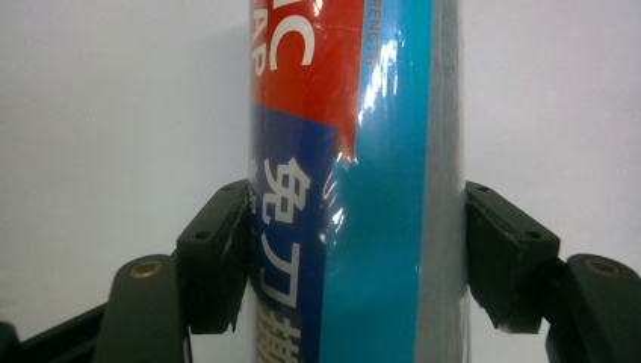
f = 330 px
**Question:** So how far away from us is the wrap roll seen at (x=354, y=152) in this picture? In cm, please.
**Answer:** 6.8 cm

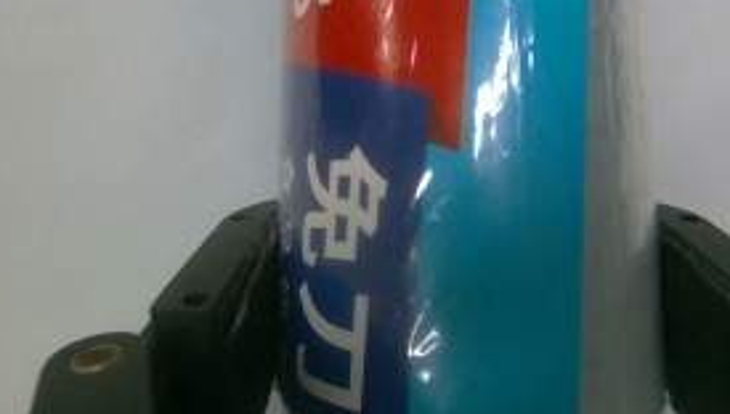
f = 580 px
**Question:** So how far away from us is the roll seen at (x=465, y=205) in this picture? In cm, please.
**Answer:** 6.7 cm

